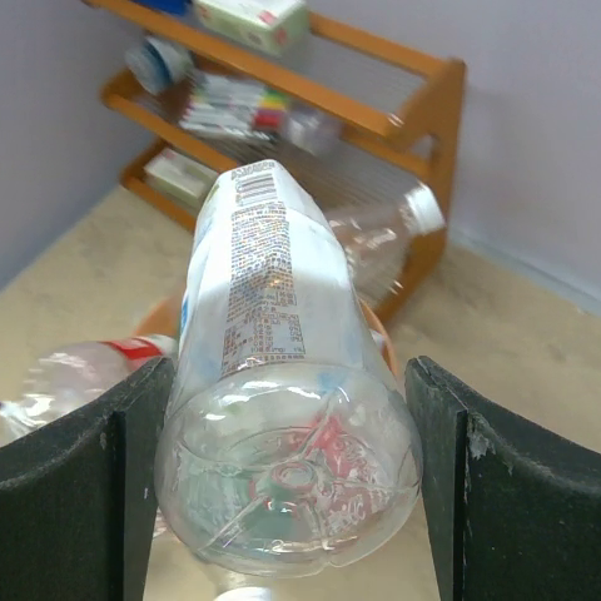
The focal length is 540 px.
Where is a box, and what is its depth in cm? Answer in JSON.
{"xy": [266, 34], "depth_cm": 52.2}
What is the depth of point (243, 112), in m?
0.689
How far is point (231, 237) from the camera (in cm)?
17.8
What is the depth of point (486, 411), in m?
0.101
